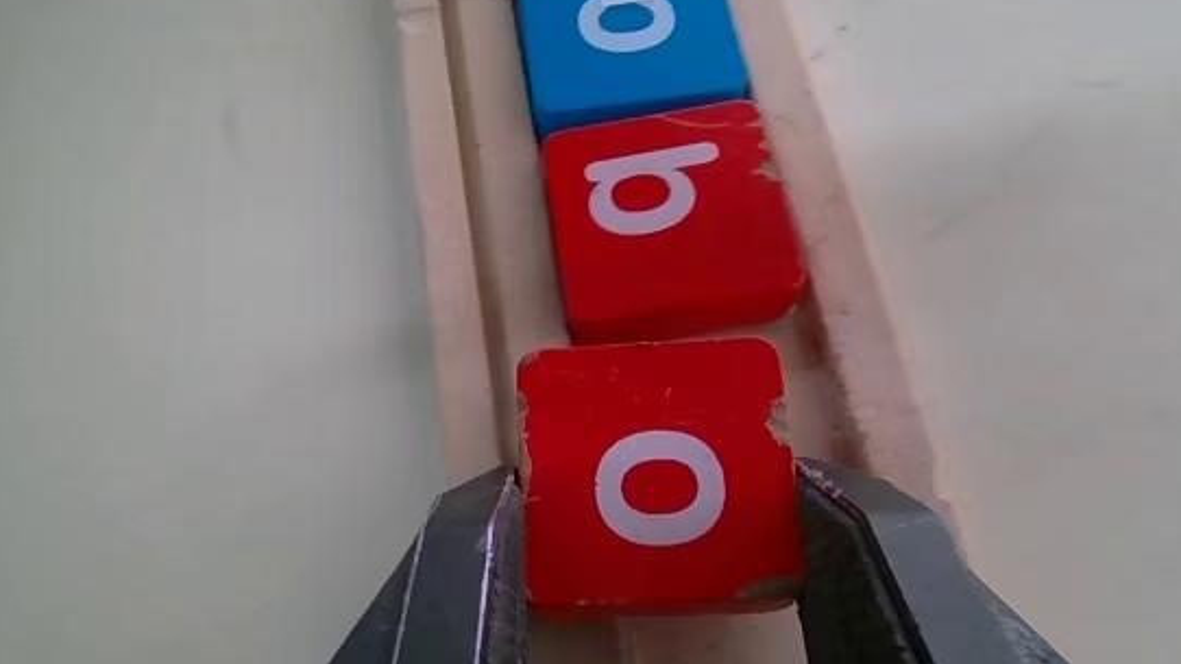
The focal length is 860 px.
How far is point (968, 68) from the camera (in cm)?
13.1
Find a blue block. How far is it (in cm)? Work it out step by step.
Pixel: (615, 51)
Edge pixels: (523, 49), (728, 9)
Size in pixels = sqrt((728 - 523)^2 + (49 - 9)^2) = 209 px
Actual size ≈ 3.1 cm
Depth = focal length * actual size / size in pixels = 860 * 3.1 / 209 = 12.8 cm
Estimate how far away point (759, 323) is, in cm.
11.5
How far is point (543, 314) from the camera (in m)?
0.117
